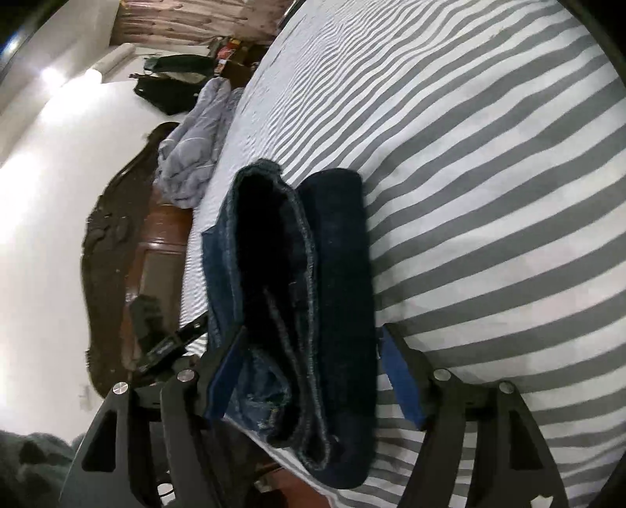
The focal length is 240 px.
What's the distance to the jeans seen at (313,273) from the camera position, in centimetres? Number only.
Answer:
11.7
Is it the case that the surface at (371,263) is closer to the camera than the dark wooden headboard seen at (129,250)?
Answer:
yep
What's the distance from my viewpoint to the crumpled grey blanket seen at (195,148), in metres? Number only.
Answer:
0.925
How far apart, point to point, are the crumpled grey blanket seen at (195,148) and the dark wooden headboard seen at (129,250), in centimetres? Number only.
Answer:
80.1
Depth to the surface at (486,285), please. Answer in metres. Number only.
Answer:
0.072
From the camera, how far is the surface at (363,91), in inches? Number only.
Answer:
6.0
